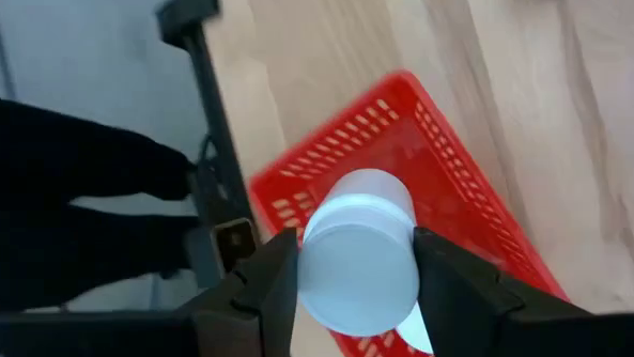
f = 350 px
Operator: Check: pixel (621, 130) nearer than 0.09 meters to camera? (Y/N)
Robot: N
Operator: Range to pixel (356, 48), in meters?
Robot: Roughly 0.235 meters from the viewpoint.
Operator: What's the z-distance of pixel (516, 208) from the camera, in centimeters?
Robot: Roughly 20.8 centimeters from the viewpoint.
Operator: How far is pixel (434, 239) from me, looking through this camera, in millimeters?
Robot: The camera is 93 millimeters from pixel (434, 239).
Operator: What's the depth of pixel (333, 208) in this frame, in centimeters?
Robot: Approximately 10.9 centimeters.
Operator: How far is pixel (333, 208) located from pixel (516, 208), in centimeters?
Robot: Just about 15.3 centimeters.
